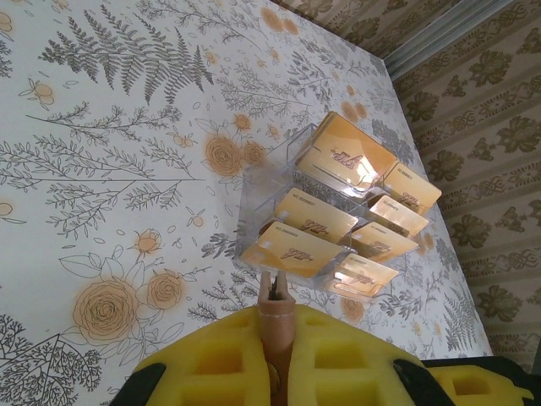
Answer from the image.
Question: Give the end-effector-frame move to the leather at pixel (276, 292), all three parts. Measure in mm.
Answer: 1 millimeter left / 15 millimeters up / 3 millimeters back

